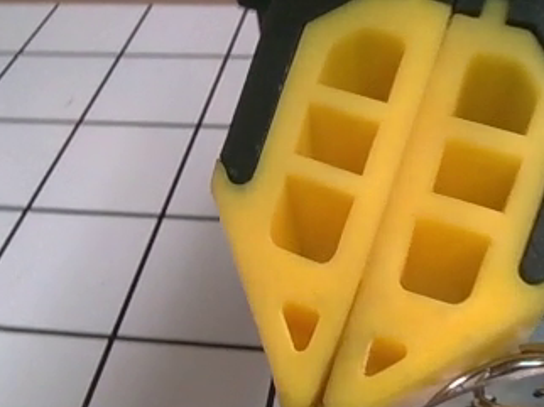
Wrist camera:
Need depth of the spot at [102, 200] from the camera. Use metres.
0.484m
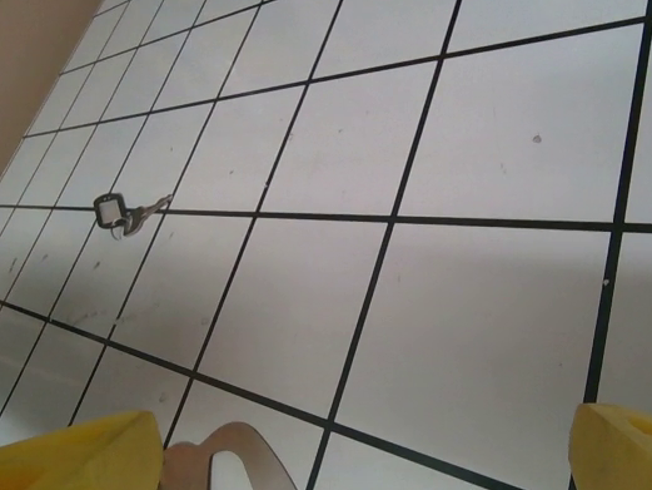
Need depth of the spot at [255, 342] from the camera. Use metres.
0.261m
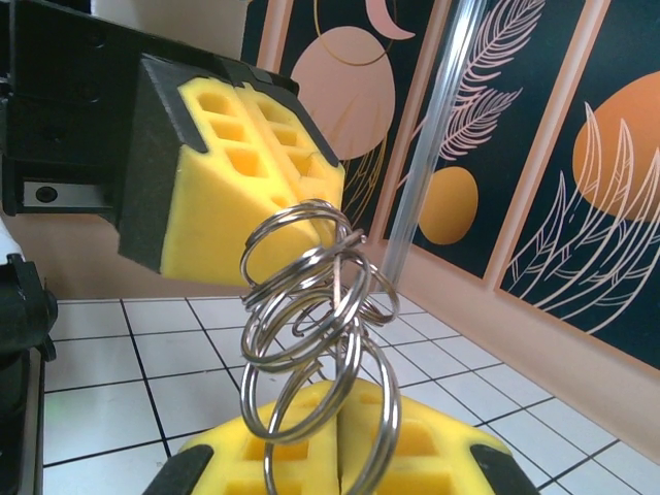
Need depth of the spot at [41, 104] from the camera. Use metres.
0.111m
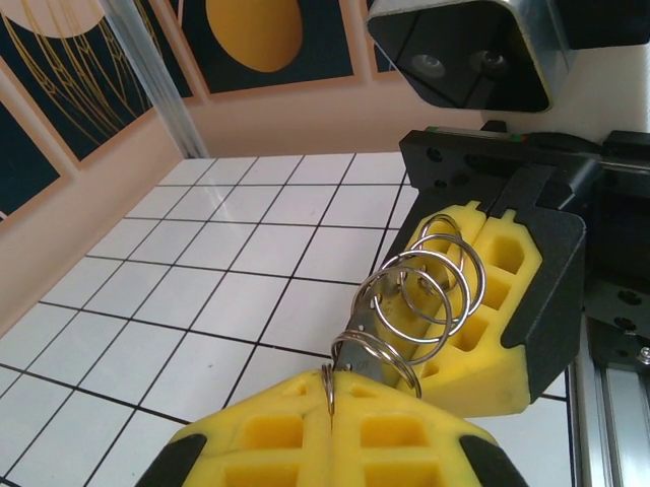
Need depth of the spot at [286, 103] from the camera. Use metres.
0.759m
